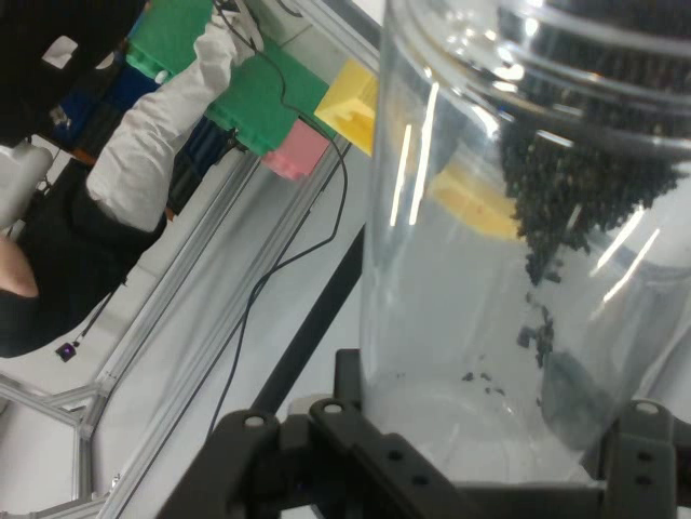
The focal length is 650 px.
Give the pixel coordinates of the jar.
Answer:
(518,249)

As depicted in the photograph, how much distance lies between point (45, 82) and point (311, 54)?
1320mm

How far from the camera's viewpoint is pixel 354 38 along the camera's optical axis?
653mm

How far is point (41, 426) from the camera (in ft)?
11.775

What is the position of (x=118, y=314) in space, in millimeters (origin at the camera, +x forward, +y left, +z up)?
(3677, 1275, -308)

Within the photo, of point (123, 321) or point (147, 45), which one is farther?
point (123, 321)

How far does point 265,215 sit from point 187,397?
0.763 metres

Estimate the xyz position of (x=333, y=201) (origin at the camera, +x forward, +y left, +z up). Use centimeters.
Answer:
(215.6, 4.3, 19.1)

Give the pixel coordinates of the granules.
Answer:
[583,184]

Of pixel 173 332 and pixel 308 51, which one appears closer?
pixel 308 51

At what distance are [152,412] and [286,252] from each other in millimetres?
817

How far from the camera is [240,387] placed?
6.408 feet

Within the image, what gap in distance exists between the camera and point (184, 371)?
234.4 cm

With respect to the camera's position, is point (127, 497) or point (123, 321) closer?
point (127, 497)

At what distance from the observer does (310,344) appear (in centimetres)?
54.6

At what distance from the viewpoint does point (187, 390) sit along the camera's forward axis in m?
2.204

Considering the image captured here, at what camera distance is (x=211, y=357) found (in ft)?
7.225

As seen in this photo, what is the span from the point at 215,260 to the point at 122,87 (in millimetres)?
795

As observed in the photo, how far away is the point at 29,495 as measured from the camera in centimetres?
325.2
